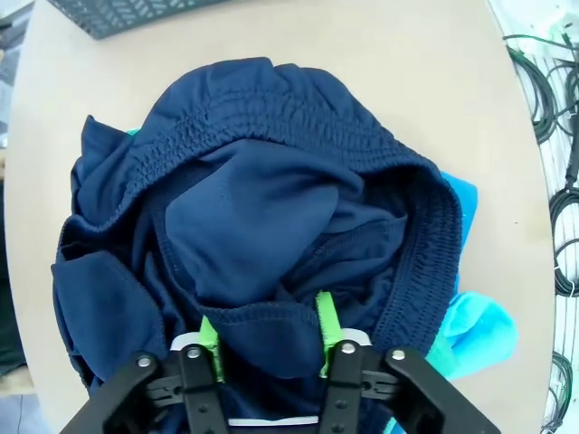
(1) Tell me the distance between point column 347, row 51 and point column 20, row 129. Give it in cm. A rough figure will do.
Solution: 37 centimetres
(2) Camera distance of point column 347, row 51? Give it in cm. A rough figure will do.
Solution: 28 centimetres
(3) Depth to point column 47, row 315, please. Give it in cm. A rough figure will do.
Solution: 27 centimetres
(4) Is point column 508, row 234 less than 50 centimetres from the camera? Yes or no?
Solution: yes
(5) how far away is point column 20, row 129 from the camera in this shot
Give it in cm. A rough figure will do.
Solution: 28 centimetres
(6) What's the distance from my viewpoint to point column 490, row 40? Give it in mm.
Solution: 278 millimetres
